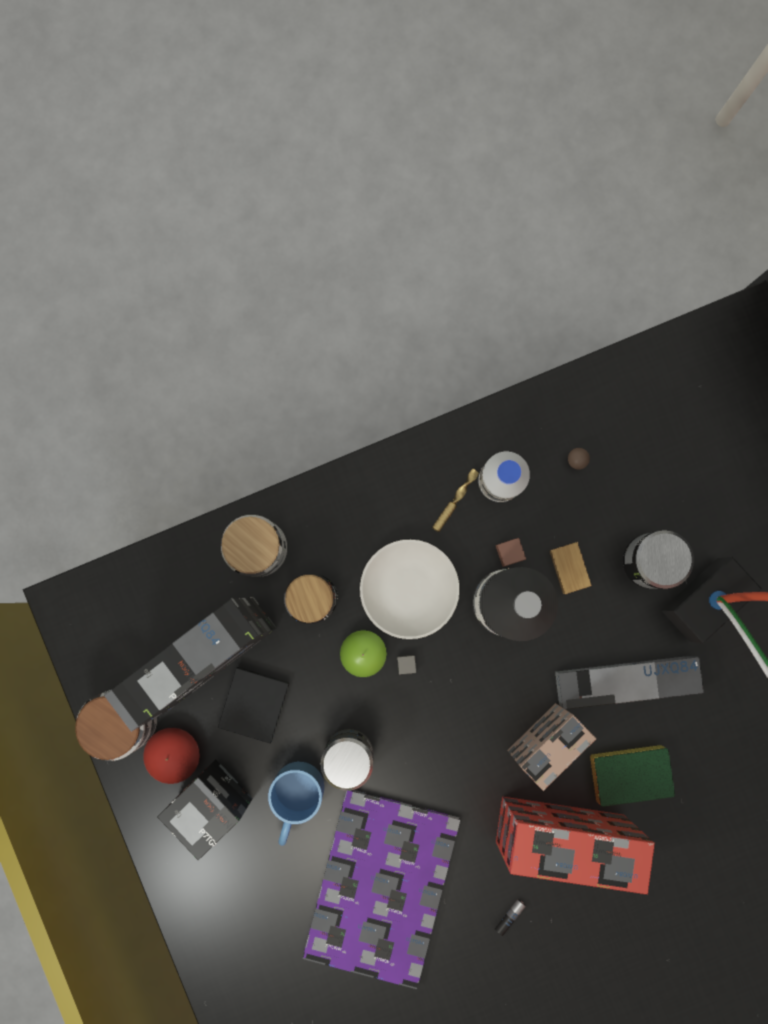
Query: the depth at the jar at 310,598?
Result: I'd say 1.79 meters.
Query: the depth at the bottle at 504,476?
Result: I'd say 1.80 meters.
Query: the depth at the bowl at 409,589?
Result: I'd say 1.92 meters.
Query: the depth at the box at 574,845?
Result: I'd say 1.69 meters.
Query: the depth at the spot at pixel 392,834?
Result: I'd say 1.89 meters.
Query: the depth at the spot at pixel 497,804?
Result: I'd say 1.91 meters.
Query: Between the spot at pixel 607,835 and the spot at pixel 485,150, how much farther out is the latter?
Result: About 0.99 meters.
